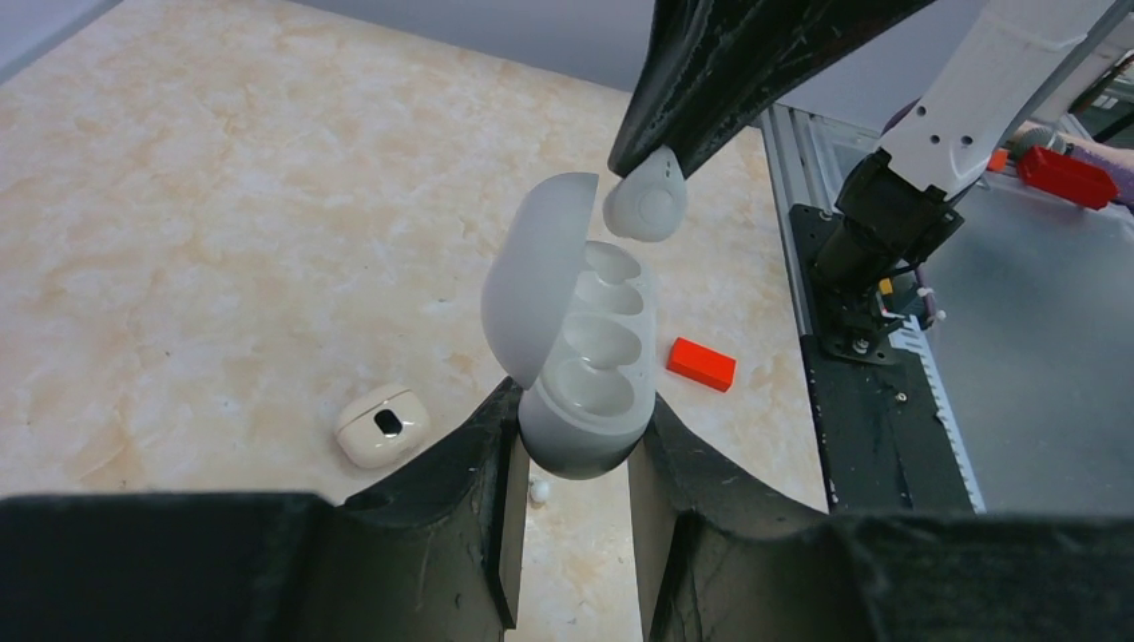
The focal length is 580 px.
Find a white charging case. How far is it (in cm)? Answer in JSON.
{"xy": [544, 306], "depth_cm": 10.0}
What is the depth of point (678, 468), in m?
0.087
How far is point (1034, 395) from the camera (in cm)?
52.4
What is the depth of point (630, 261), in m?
0.132
